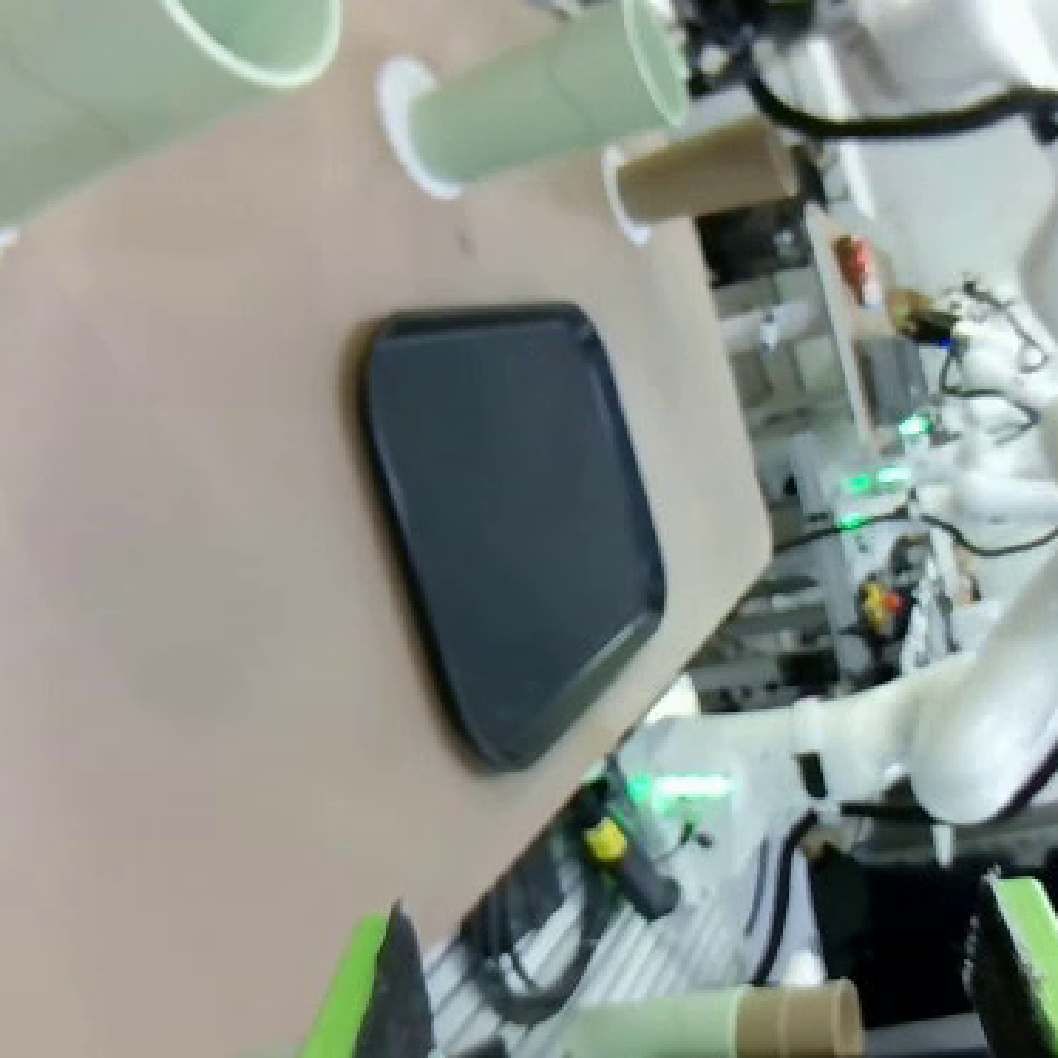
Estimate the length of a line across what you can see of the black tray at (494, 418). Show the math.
Actual span ≈ 26.2 cm
Opposite edges: (461, 312), (578, 716)
Span in pixels = sqrt((578 - 461)^2 + (716 - 312)^2) = 421 px
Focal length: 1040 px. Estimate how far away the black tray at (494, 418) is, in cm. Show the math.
Distance = focal length * actual span / span in pixels = 1040 * 26.2 / 421 = 64.7 cm
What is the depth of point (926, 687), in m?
1.00
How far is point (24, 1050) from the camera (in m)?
0.27
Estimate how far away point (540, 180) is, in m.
0.78
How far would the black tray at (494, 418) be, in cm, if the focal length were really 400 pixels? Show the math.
Distance = focal length * actual span / span in pixels = 400 * 26.2 / 421 = 24.9 cm
